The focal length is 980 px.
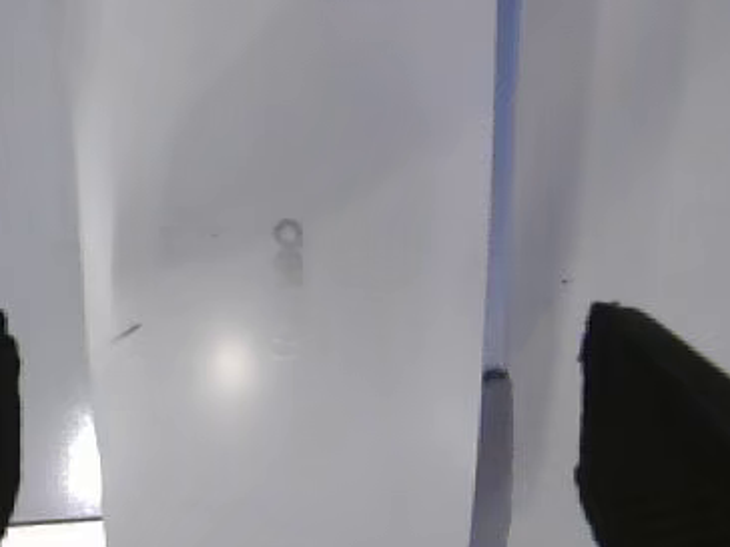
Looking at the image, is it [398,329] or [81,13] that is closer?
[81,13]

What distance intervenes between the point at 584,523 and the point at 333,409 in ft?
0.309

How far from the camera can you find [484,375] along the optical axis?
187 mm

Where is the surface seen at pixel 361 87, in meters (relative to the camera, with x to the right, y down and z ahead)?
(0.000, -0.026, 0.138)

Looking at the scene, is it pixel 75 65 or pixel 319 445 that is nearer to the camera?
pixel 75 65

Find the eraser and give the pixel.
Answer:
(279, 205)

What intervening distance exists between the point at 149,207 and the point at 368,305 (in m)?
0.036

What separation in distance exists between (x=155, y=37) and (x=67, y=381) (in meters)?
0.079

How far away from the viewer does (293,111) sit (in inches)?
5.42

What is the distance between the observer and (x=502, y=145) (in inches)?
7.10

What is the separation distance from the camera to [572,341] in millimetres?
209

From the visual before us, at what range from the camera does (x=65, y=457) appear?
0.191 metres

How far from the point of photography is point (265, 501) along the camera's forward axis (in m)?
0.164

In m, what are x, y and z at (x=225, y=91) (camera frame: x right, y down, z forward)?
(-0.020, -0.026, 0.136)

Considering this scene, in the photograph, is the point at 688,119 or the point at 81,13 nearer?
the point at 81,13

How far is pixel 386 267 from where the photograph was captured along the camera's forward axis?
0.484 ft

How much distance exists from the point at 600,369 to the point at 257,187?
0.054 m

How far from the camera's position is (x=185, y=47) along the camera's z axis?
0.133 metres
